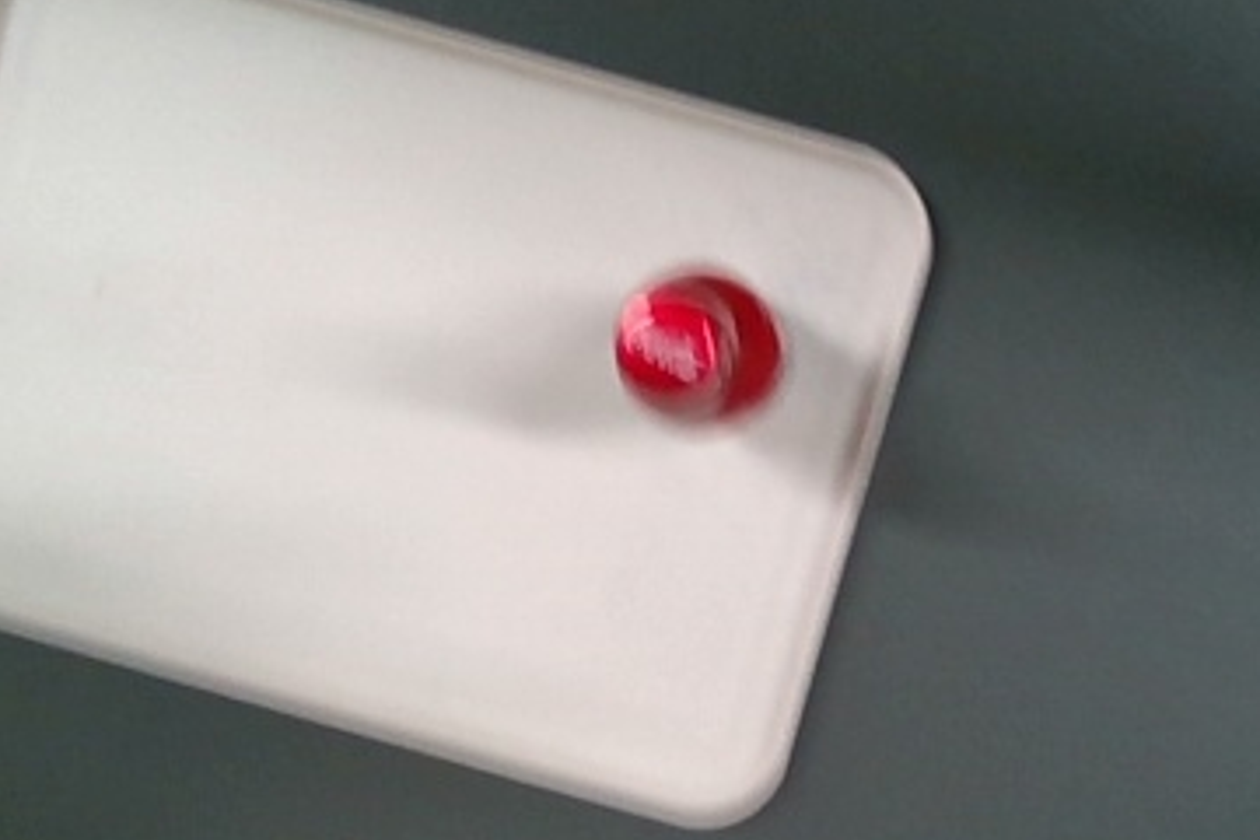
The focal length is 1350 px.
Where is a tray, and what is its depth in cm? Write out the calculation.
Pixel: (250, 411)
Opposite edges: (284, 710), (475, 40)
Size in pixels = √((475 - 284)² + (710 - 40)²) = 697 px
Real size ≈ 27.4 cm
Distance from the camera = focal length · real size / size in pixels = 1350 · 27.4 / 697 = 53.1 cm
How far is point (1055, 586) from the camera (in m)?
0.531
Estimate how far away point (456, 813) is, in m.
0.541
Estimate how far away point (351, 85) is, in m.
0.517
